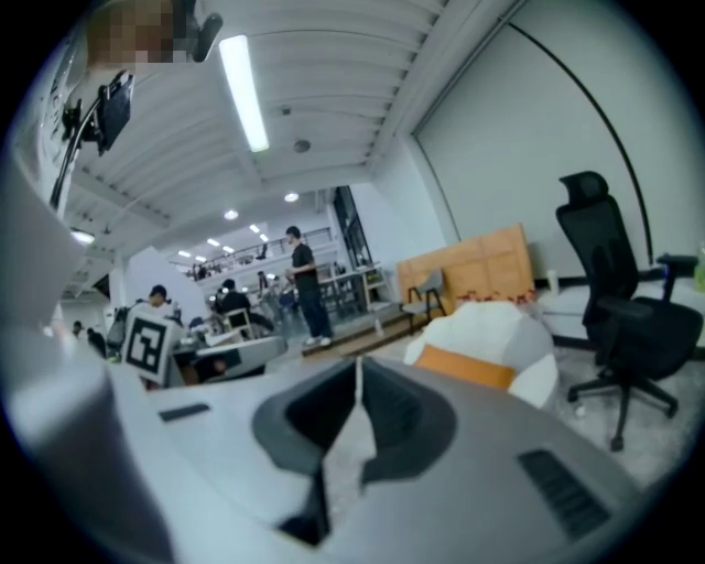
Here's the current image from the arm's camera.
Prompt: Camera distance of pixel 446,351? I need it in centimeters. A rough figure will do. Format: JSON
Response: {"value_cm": 78}

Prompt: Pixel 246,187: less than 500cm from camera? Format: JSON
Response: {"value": true}

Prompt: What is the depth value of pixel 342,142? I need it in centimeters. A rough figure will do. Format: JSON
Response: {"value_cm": 206}

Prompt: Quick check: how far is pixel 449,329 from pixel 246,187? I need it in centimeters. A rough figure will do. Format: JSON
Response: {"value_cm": 329}

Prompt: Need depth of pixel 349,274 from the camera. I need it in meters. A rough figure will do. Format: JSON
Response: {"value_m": 2.99}

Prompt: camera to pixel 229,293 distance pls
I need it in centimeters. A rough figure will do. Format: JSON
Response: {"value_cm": 241}

